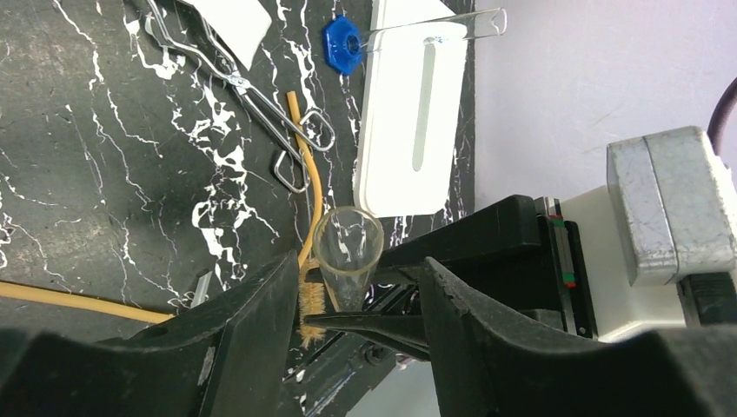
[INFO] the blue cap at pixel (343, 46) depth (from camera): 37 centimeters
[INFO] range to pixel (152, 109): 26 centimeters
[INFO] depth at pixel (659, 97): 53 centimeters
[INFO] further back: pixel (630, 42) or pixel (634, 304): pixel (630, 42)
